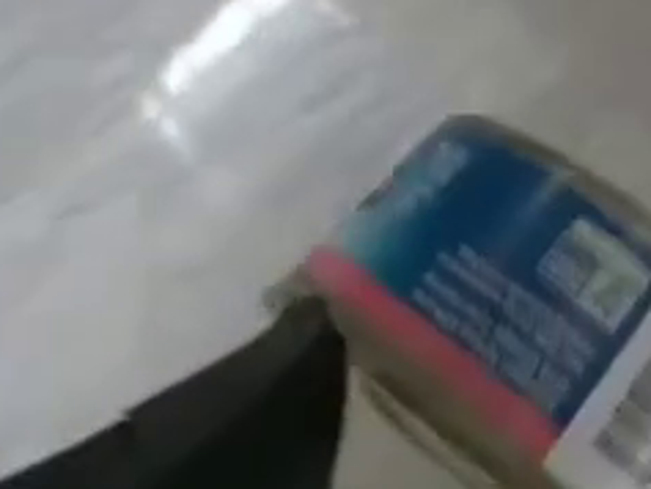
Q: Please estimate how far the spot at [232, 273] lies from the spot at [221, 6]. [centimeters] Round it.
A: ~6 centimeters
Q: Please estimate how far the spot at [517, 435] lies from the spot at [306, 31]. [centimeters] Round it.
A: ~12 centimeters
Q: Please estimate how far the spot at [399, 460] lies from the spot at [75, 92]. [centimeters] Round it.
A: ~10 centimeters
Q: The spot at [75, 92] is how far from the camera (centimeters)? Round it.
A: ~20 centimeters
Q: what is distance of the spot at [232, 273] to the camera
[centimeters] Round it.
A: ~20 centimeters
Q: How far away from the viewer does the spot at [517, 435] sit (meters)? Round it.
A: ~0.10 meters
